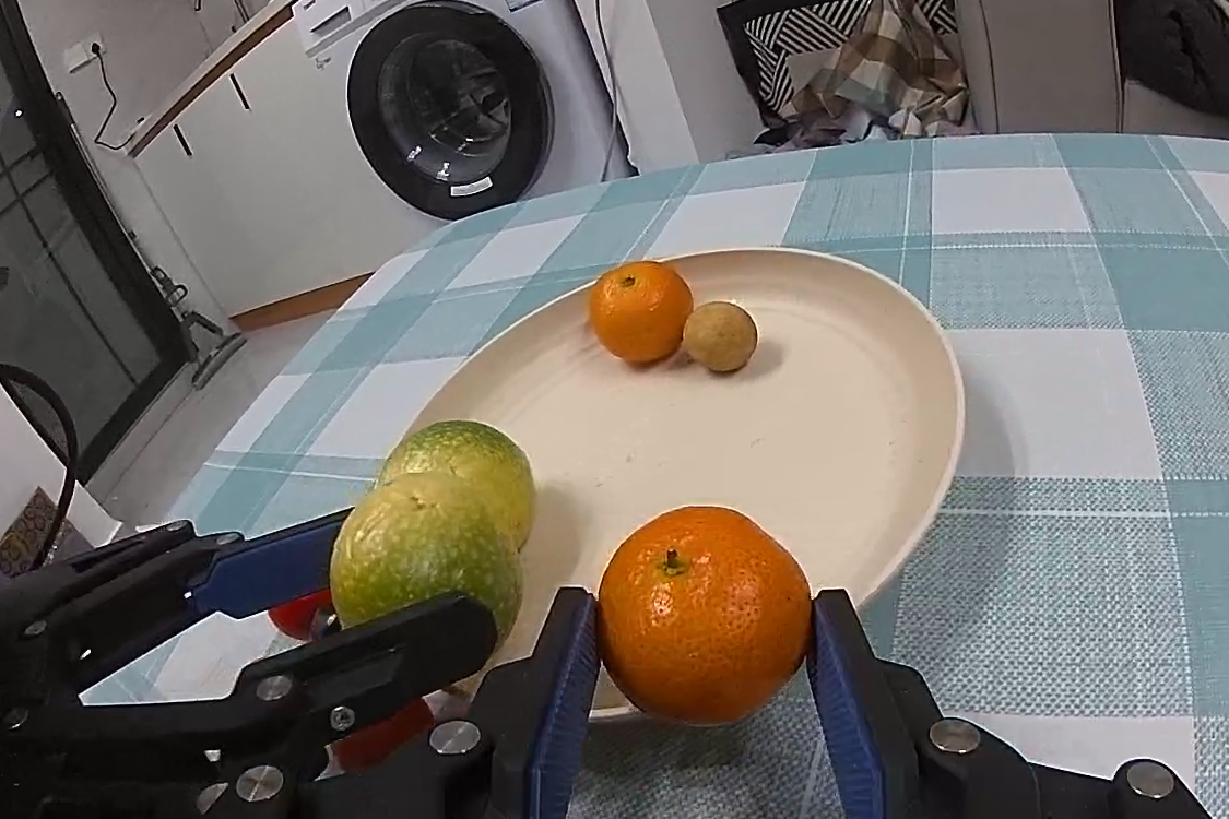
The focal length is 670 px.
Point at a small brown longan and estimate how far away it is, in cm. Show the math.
Pixel: (720, 336)
Opposite edges: (688, 318), (753, 356)
Apparent span = sqrt((753 - 688)^2 + (356 - 318)^2) = 75 px
Physical span ≈ 2.7 cm
Distance from the camera = focal length * physical span / apparent span = 670 * 2.7 / 75 = 24.1 cm
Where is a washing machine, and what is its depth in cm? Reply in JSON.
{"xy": [451, 106], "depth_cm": 130.3}
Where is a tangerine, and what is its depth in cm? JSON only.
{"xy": [638, 312], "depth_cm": 24.5}
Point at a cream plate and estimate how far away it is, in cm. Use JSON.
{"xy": [777, 447], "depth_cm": 21.2}
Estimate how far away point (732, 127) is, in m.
1.304
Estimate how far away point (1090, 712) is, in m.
0.126
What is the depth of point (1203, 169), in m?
0.268
